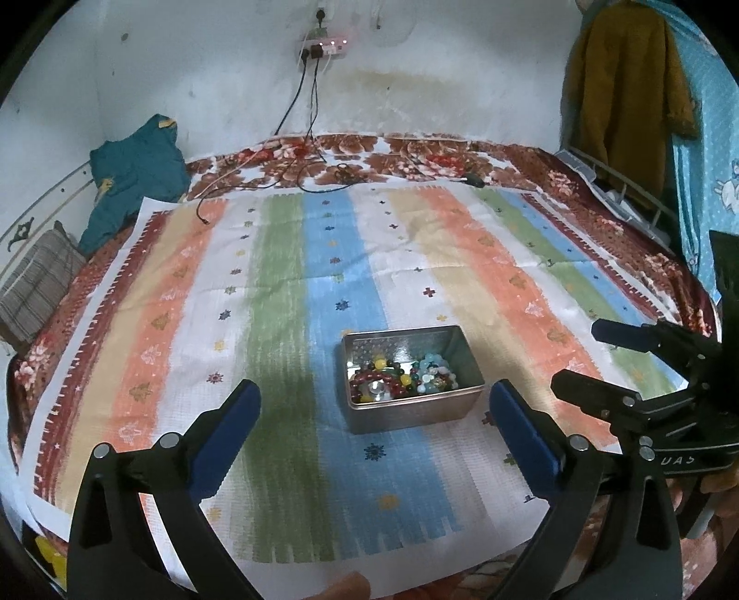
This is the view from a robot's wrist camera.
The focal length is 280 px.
(1) What distance separates point (588, 297) from the camera?
Solution: About 18.9 inches.
(2) Does point (455, 469) fall at a range of less than 5.8 inches from the camera?
Solution: Nope.
(3) Out of point (390, 517) and point (271, 163), which is closer in?
Solution: Point (390, 517).
(4) Give me the depth of point (281, 495).
Solution: About 8.9 inches.
